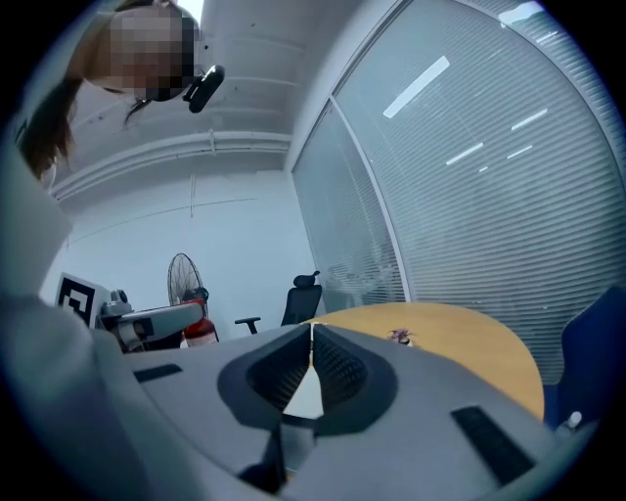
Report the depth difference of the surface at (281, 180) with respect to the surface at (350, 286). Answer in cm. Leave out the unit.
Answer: 77
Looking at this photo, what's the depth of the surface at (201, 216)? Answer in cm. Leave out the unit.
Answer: 153
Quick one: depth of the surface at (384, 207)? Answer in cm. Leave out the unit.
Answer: 77
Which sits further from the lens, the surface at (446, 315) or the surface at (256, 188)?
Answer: surface at (256, 188)
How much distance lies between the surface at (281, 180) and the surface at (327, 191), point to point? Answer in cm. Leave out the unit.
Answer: 108
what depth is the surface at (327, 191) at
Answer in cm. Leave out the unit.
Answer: 126
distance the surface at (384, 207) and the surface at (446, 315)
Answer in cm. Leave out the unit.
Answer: 62
